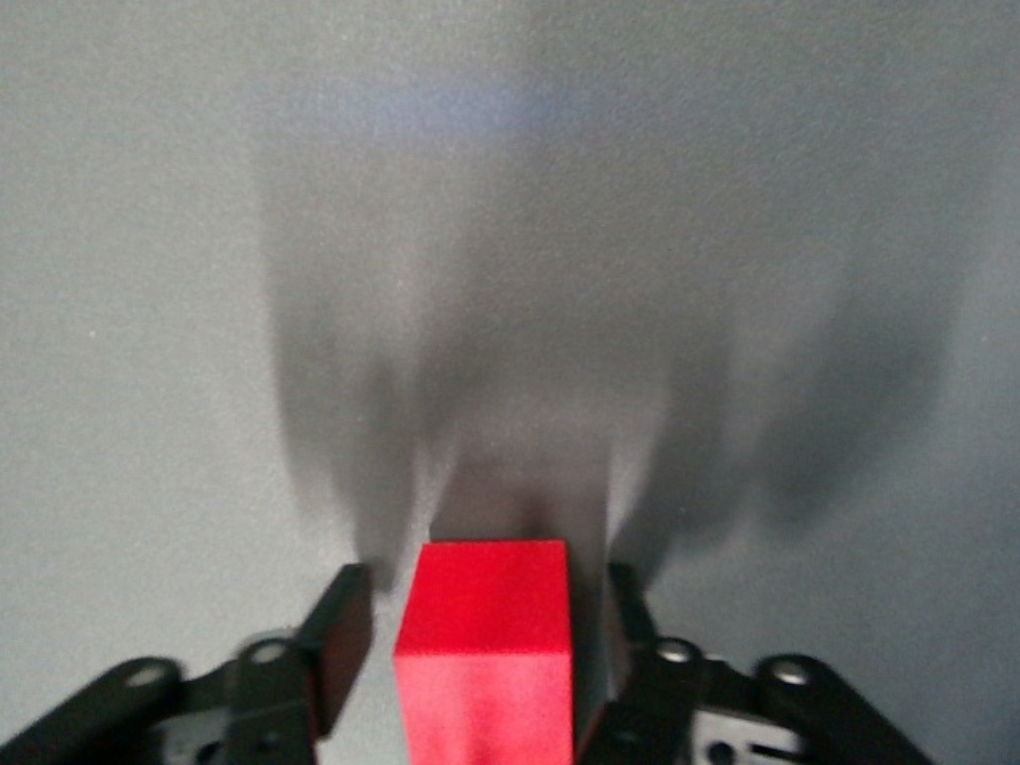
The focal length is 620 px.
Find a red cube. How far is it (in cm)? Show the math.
Pixel: (483, 654)
Opposite edges: (396, 652), (571, 652)
Apparent size = 571 - 396 = 175 px
Real size ~ 3.3 cm
Depth = focal length * real size / apparent size = 620 * 3.3 / 175 = 11.7 cm
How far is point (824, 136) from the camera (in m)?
0.12
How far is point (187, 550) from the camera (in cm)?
15.1
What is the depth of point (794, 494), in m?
0.14
